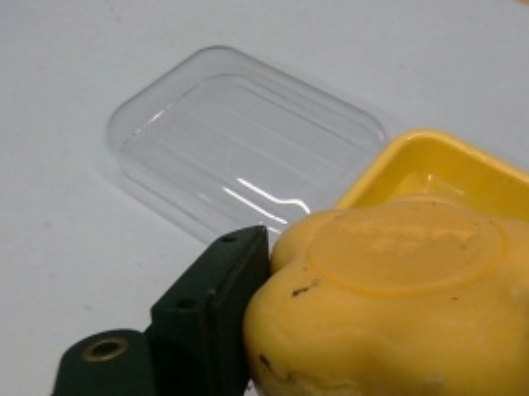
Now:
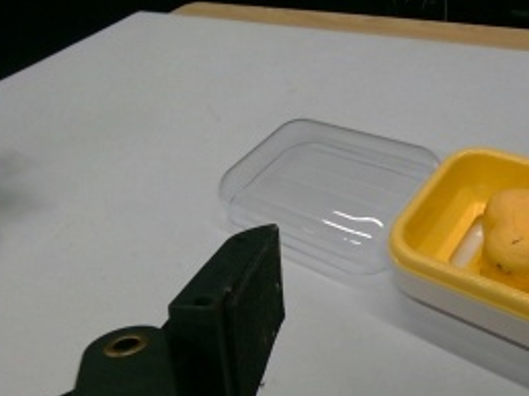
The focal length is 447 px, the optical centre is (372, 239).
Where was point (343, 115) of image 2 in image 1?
[279, 45]
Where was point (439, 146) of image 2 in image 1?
[388, 107]
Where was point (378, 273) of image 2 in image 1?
hidden
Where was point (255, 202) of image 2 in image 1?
[156, 148]
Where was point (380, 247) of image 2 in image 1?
hidden
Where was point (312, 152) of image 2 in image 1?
[235, 90]
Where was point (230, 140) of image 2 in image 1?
[132, 55]
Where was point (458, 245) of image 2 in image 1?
hidden
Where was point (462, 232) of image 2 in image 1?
hidden
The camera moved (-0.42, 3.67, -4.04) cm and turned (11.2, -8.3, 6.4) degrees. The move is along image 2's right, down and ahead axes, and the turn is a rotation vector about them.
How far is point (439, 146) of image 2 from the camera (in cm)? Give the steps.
Same point in image 1: (388, 107)
Lens distortion: small
With the camera's turn undone = (388, 107) rotated by (-11.2, 8.3, -6.4) degrees = (442, 192)
Shift in y = 192 − 146 = 46 px
Pixels from centre = 192 − 239 = -47 px
Depth = (focal length × move down − pixels from centre × move ahead) ÷ shift = (447 × 3.67 − (-47) × (-4.04)) ÷ 46 = (1640.49 − 189.88) ÷ 46 = 1450.61 ÷ 46 = 31.5 cm
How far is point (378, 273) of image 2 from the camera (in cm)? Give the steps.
Same point in image 1: hidden, so can't triangulate
Depth ≈ 24.6 cm
